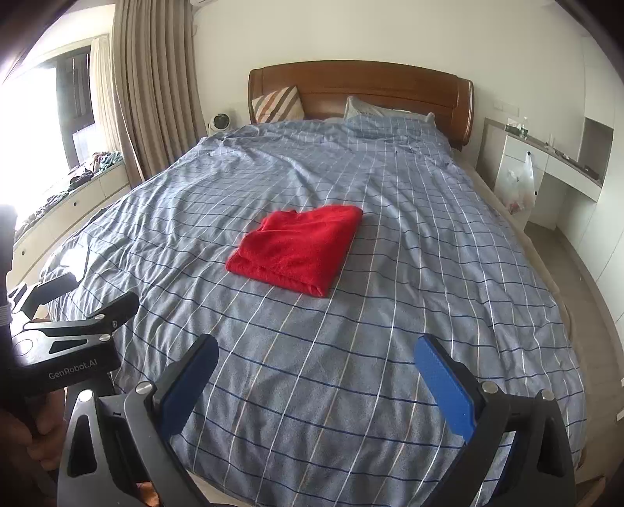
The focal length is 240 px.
distance from the red garment @ (298, 249) to pixel (370, 399)? (Unit: mm)
249 mm
does pixel (435, 248) sit closer to the lens than the red garment @ (298, 249) does
Write 1 for yes and 0 for no.
0
What's the z-distance of pixel (370, 399) from the camera? (Unit: mm)
246 mm
Order pixel (478, 195) and pixel (311, 249) by distance to the camera: which is closest?
Pixel (311, 249)
What is the distance between the camera and pixel (311, 62)? (Unit: mm)
1337 mm
Tell me the distance from the camera to pixel (338, 88). (Unit: mm)
1416 mm
Guess how far pixel (187, 263) is from the lens. (Unit: mm)
433 mm
I'd like to know the distance between pixel (338, 88) and pixel (311, 249). (Unit: mm)
1669 mm
